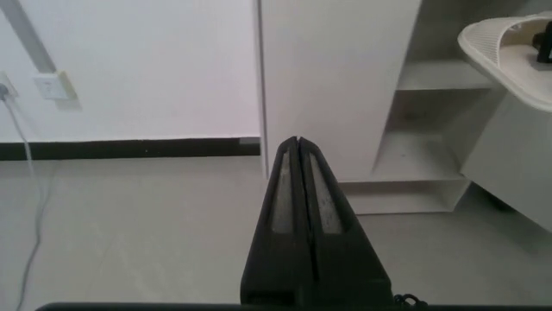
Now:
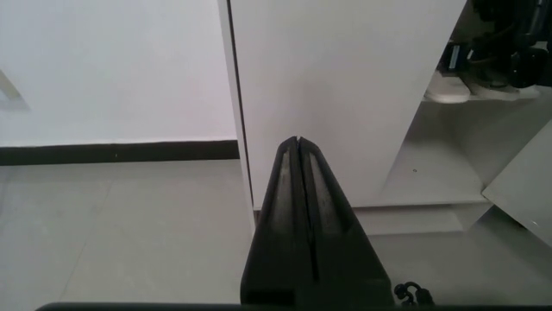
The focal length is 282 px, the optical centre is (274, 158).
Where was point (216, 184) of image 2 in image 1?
[235, 174]
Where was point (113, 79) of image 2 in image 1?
[155, 81]
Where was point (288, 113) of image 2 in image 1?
[304, 91]
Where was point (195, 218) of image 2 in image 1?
[217, 201]
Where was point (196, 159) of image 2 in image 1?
[216, 154]
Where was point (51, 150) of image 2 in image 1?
[93, 145]
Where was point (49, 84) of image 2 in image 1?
[102, 86]
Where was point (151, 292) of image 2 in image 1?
[182, 258]
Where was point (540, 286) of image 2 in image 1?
[514, 253]
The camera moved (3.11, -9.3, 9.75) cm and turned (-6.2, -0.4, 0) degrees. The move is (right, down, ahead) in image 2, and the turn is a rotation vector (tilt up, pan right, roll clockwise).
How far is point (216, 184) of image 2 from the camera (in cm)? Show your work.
In image 1: (235, 174)
Lens distortion: small
Corrected for the turn = (235, 174) rotated by (6.2, 0.4, 0) degrees = (237, 143)
Parallax in y = 143 − 184 = -41 px
Pixels from centre = 143 − 158 = -15 px
Depth = (focal length × move down − pixels from centre × move ahead) ÷ parallax = (282 × (-9.3) − (-15) × 9.75) ÷ (-41) = (-2622.6 − (-146.25)) ÷ (-41) = -2476.35 ÷ (-41) = 60.4 cm
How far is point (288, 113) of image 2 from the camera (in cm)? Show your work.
In image 1: (304, 91)
Lens distortion: small
Corrected for the turn = (304, 91) rotated by (6.2, 0.4, 0) degrees = (307, 58)
Parallax in y = 58 − 113 = -55 px
Pixels from centre = 58 − 158 = -100 px
Depth = (focal length × move down − pixels from centre × move ahead) ÷ parallax = (282 × (-9.3) − (-100) × 9.75) ÷ (-55) = (-2622.6 − (-975)) ÷ (-55) = -1647.6 ÷ (-55) = 30.0 cm
